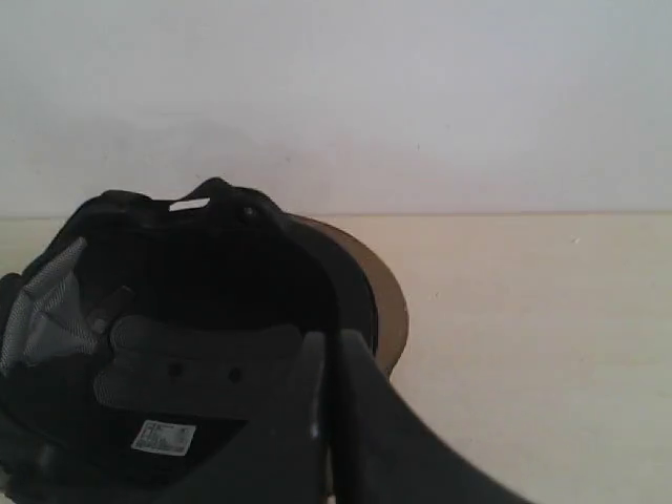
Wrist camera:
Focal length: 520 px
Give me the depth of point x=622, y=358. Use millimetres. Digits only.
429
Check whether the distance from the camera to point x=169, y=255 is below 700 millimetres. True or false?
True.
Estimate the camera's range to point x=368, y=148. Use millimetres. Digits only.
493
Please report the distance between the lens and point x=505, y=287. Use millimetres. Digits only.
483
